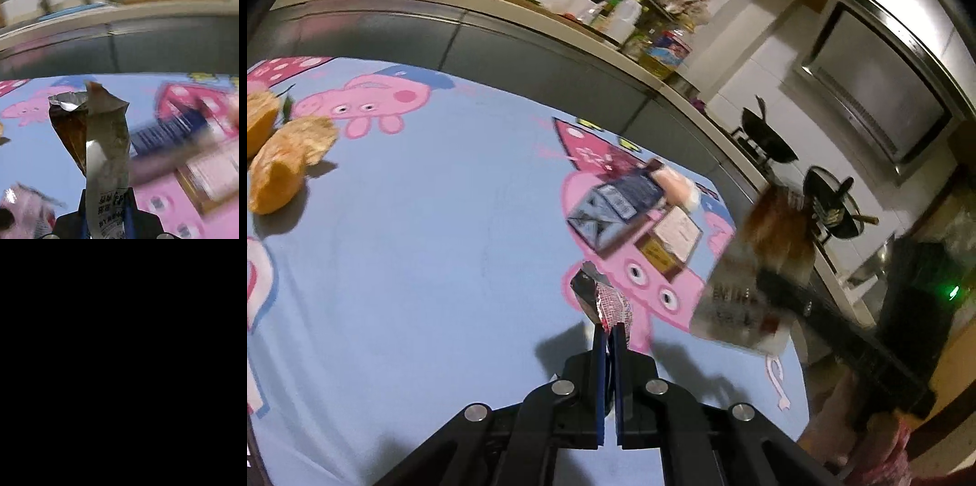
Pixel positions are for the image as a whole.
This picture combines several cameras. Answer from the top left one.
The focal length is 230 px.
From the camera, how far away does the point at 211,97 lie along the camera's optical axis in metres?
0.386

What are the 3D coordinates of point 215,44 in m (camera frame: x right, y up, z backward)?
(0.347, 0.275, -0.741)

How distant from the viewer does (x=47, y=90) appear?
548mm

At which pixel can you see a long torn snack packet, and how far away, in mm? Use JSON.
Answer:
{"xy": [104, 137], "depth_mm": 97}

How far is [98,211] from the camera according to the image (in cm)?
9.8

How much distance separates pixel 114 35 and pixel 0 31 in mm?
719

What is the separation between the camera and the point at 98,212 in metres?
0.098

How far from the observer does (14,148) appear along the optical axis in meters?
0.372

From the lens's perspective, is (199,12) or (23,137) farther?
(199,12)

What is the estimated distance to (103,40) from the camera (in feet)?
2.423

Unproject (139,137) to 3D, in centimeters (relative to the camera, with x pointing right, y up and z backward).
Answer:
(2.3, -2.0, -25.7)

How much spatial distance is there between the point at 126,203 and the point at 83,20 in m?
0.709

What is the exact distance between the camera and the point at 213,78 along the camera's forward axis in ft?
1.450

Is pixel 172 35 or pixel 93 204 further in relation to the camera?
pixel 172 35

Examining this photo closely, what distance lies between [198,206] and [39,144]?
0.883ft

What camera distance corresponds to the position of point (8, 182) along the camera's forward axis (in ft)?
0.999

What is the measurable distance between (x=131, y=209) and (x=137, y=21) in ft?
2.323

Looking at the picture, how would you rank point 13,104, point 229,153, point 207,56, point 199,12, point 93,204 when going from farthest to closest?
point 207,56 → point 199,12 → point 13,104 → point 229,153 → point 93,204
